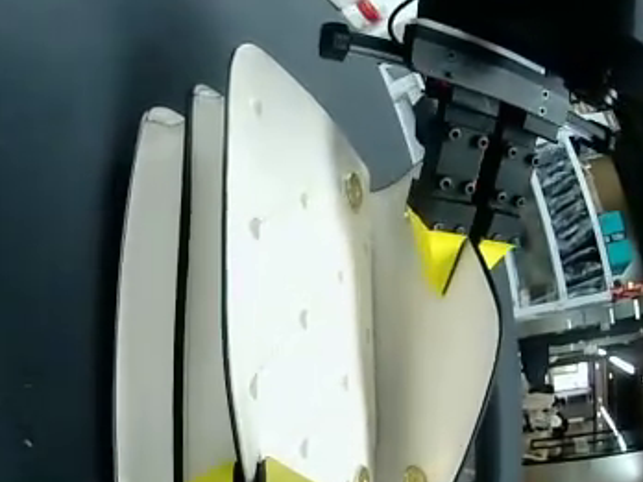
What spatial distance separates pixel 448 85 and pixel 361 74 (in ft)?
1.372

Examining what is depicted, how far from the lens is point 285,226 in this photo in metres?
0.138

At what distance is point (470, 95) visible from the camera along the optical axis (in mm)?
139

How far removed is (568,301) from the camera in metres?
2.215

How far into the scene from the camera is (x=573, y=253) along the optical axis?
2.287 m

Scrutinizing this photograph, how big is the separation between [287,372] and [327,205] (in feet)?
0.262

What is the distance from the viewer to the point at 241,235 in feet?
0.373

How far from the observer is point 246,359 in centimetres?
10.3

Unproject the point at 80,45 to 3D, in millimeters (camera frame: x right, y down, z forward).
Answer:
(-113, -107, 153)

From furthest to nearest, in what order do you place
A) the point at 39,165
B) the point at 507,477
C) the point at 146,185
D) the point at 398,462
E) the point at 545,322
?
the point at 545,322 → the point at 507,477 → the point at 398,462 → the point at 146,185 → the point at 39,165

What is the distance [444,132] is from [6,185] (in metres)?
0.169

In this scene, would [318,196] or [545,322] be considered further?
[545,322]

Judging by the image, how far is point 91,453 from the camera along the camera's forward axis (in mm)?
106

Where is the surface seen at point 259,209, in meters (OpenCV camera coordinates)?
(-0.020, -0.010, 0.126)

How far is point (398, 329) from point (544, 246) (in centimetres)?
285.4

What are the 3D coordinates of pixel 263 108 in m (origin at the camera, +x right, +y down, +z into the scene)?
(-0.020, -0.052, 0.144)

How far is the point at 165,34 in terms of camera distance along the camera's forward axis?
0.685 feet

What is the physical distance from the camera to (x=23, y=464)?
8.3cm

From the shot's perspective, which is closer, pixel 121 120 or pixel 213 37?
pixel 121 120

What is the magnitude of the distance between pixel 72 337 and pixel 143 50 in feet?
0.536

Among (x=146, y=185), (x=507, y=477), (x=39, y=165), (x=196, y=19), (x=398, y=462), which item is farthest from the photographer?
(x=507, y=477)

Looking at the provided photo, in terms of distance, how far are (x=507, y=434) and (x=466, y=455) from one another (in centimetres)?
103.5

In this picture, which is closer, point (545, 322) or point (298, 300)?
point (298, 300)
